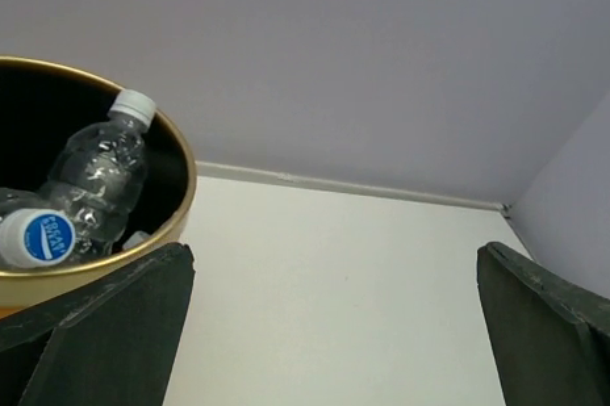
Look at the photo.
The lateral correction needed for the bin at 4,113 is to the left.
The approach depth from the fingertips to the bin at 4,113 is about twenty-three centimetres.
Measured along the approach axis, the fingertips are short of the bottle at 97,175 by seventeen centimetres.
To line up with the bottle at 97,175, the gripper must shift left.
